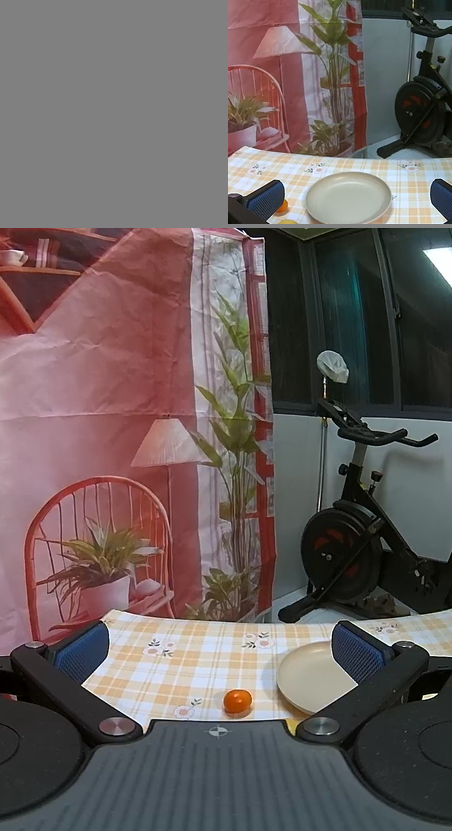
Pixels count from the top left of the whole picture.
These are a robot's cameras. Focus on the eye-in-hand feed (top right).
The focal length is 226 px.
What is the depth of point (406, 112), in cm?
162.9
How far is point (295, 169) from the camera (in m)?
0.65
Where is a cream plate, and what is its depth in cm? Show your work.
Pixel: (348, 198)
Endpoints: (306, 208), (391, 190)
Size in the image = √((391 - 306)² + (208 - 190)²) = 87 px
True size ≈ 19.7 cm
Distance = focal length × true size / size in the image = 226 × 19.7 / 87 = 51.2 cm
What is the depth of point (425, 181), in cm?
55.8
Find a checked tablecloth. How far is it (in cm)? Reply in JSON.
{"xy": [428, 174], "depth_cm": 58.7}
